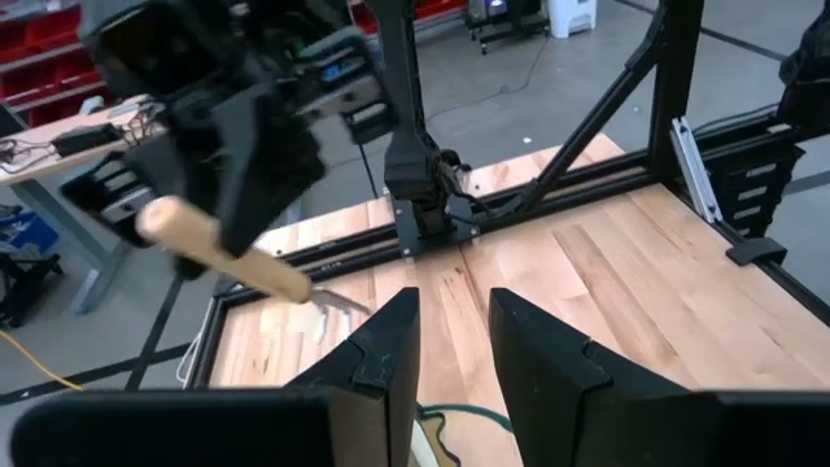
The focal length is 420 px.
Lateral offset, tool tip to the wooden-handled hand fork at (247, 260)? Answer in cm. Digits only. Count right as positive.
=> -8.8
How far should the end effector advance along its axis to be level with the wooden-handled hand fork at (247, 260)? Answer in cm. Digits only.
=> 7.8
